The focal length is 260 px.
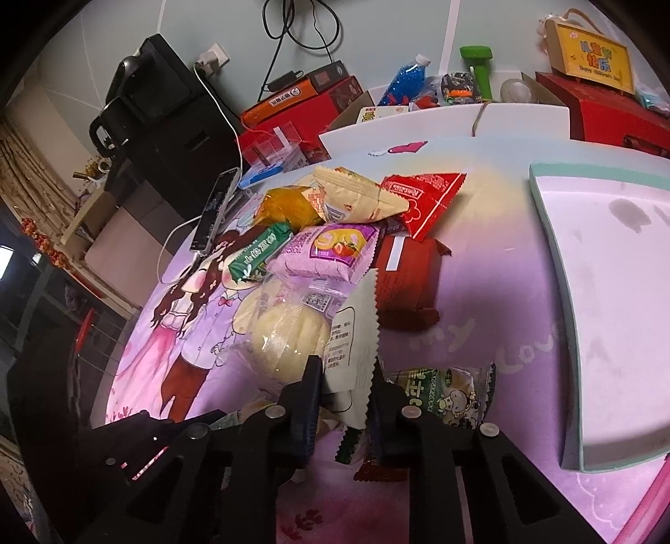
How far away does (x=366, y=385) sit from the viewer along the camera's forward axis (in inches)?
3.47

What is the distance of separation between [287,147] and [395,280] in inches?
20.26

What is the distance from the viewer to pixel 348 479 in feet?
0.405

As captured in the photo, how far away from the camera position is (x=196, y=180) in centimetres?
52.7

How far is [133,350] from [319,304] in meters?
0.391

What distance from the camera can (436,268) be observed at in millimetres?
169

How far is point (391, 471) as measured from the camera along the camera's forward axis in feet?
0.366

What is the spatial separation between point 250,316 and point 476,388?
0.662 ft

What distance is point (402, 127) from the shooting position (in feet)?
1.030

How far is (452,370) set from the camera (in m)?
0.120

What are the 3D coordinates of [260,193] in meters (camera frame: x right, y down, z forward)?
(-0.143, -0.185, 0.427)

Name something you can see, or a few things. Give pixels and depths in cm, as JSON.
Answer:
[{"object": "black cabinet", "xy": [167, 125], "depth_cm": 42.7}, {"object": "white zigzag-edged packet", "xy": [356, 334], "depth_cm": 10.3}]

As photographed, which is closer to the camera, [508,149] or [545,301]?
[545,301]

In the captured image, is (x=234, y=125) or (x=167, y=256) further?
(x=167, y=256)

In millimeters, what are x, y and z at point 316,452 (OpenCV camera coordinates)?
(-15, 100, 142)

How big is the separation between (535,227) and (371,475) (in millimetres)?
211

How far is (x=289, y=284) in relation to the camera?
0.216 m
